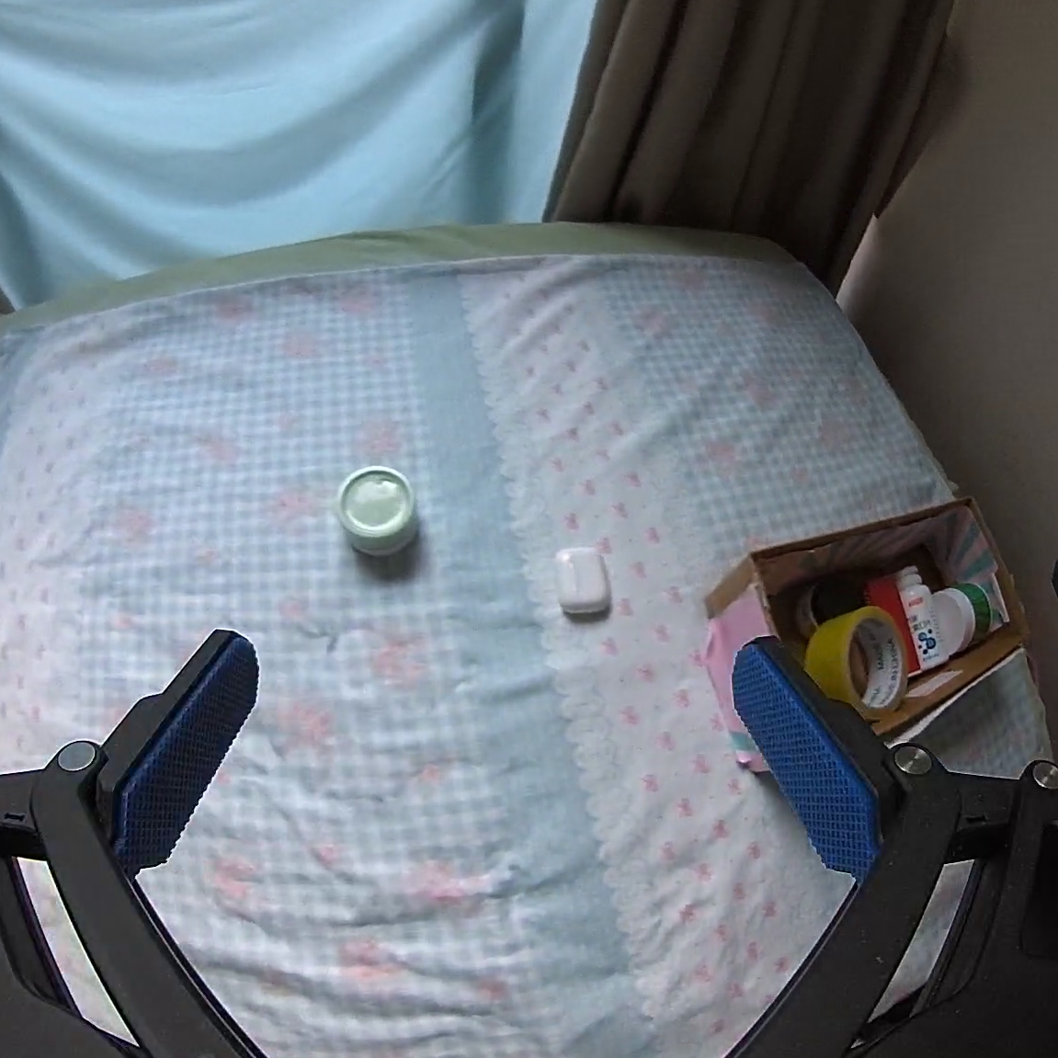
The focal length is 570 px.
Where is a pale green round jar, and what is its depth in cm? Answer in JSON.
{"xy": [381, 510], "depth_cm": 47.2}
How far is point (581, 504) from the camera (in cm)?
52.6
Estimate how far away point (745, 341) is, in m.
0.65
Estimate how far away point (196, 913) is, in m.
0.32
